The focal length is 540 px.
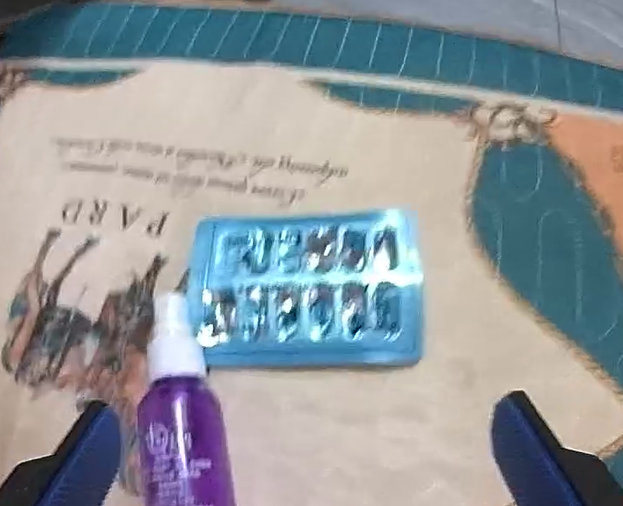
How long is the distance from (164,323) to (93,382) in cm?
4.6

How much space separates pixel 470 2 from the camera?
2.242ft

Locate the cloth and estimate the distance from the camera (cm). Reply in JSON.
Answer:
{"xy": [394, 429], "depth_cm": 19.4}

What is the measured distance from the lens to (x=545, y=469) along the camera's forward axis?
0.080 m

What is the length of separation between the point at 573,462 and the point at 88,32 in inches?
14.32

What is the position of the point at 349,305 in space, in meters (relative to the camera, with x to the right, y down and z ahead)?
(0.015, 0.021, 0.212)

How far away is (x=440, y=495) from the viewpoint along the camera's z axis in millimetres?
179

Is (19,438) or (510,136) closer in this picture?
(19,438)

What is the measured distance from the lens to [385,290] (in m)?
0.214

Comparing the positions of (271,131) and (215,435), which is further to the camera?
(271,131)

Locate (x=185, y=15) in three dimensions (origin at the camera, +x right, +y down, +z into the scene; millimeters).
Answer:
(-82, -157, 322)

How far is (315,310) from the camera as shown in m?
0.213

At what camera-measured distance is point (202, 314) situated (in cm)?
21.5

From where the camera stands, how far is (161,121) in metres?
0.281

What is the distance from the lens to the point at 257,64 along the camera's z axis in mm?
295

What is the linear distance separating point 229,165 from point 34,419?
0.152 meters

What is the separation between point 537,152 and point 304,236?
127 mm

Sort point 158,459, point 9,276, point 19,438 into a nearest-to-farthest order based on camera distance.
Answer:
point 158,459 < point 19,438 < point 9,276
